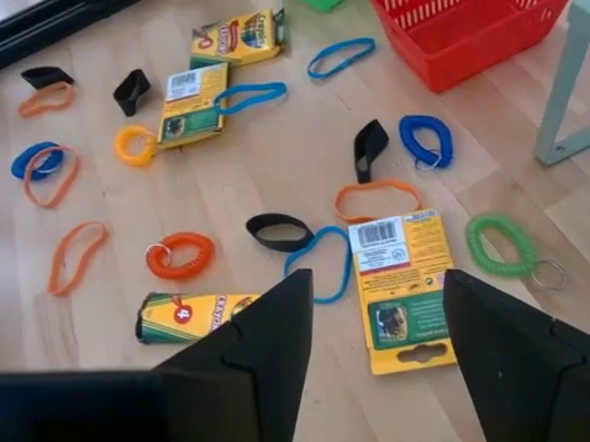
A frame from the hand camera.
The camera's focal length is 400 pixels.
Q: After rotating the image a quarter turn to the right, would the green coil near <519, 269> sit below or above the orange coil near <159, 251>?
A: Below
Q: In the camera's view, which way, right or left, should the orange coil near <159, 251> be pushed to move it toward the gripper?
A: Right
